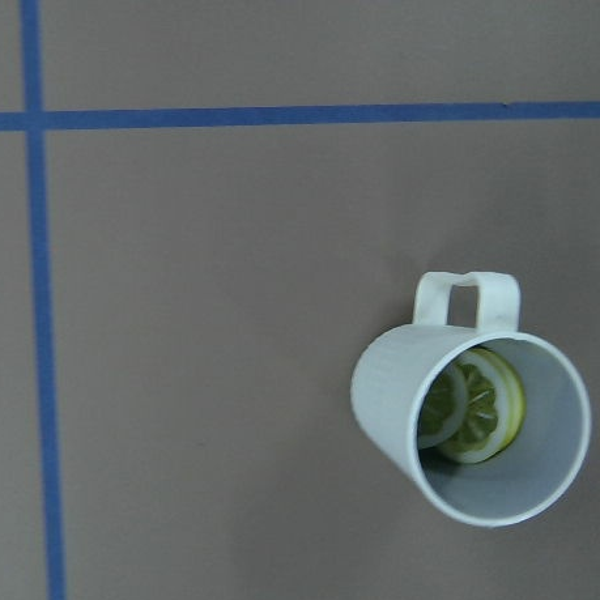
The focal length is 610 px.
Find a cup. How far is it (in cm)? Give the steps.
Position in the image: (500, 490)
Endpoints: (410, 324), (565, 488)
Span in the image = sqrt((565 - 410)^2 + (488 - 324)^2) = 226 px
Actual span ≈ 9.7 cm
Distance from the camera = focal length * actual span / span in the image = 610 * 9.7 / 226 = 26.2 cm
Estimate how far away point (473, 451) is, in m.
0.282
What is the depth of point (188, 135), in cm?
30.4
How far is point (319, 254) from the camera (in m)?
0.315
